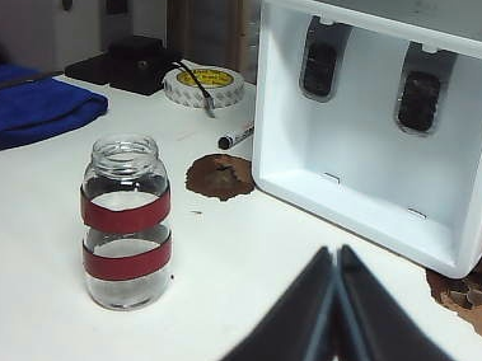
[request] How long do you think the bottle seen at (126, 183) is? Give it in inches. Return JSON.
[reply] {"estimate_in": 5}
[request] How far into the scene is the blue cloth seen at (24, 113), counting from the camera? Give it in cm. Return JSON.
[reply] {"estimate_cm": 69}
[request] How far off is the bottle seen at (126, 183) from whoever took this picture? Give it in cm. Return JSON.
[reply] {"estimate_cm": 41}
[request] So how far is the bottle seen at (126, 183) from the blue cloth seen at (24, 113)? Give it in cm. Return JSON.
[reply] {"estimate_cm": 35}
